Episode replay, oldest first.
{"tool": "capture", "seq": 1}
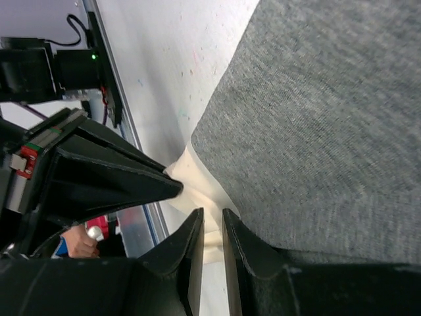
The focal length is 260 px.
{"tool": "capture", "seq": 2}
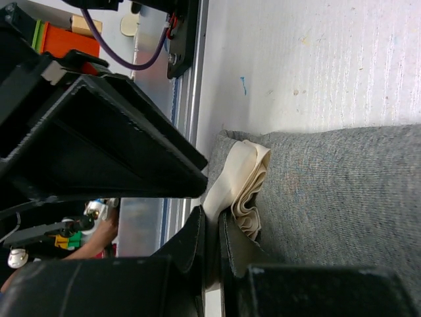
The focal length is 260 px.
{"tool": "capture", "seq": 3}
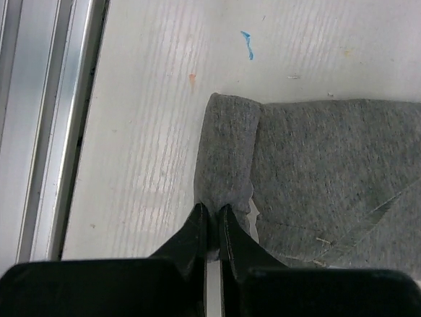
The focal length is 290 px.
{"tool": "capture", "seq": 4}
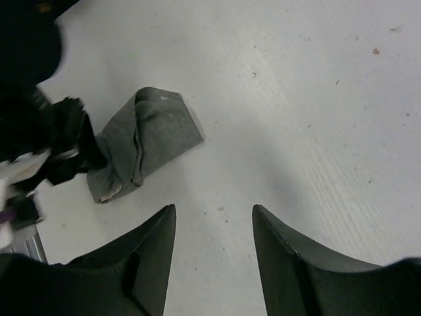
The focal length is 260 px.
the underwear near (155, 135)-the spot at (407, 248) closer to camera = The spot at (407, 248).
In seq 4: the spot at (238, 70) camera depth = 30.1 cm.
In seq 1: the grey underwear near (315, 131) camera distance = 8.5 cm.
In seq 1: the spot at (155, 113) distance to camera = 25.0 cm.
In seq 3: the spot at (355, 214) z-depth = 15.2 cm.
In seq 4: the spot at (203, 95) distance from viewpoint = 31.2 cm.
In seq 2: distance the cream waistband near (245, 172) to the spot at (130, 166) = 5.8 cm.
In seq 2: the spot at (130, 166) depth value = 13.2 cm.
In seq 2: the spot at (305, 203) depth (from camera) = 9.1 cm.
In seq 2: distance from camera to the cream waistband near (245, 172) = 12.1 cm.
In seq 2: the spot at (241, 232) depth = 10.2 cm.
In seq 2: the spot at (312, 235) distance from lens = 8.8 cm.
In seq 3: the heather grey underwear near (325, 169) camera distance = 15.2 cm.
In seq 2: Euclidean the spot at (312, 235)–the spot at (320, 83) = 6.1 cm.
